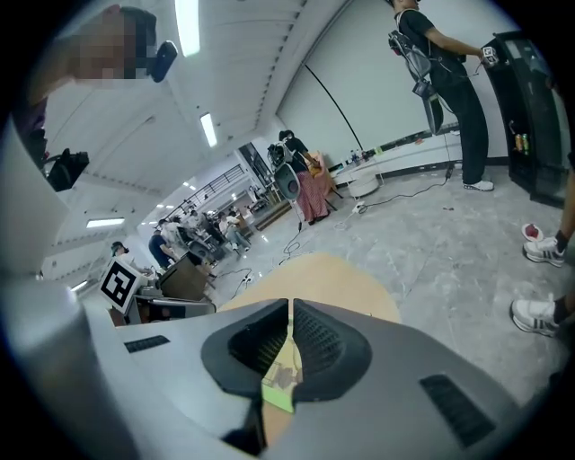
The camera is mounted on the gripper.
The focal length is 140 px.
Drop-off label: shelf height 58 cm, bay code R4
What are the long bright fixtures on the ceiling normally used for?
Lighting the room
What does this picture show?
It shows a wide-angle view from a gripper in a spacious indoor room where several people are standing around among equipment and cables.
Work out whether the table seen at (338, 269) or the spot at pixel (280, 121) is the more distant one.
spot at pixel (280, 121)
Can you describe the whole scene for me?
A fisheye view looks past a grey gripper with black fingertips into a large, bright indoor room with a grey floor and strip lights on the ceiling. A person in dark clothes with a bag stands by a tall black unit on the right, and more people are gathered in the background on the left. A black-and-white square marker, cables on the floor and a reddish cloth draped over something are also visible.
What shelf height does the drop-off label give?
58 cm
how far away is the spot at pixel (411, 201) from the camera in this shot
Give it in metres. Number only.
1.10
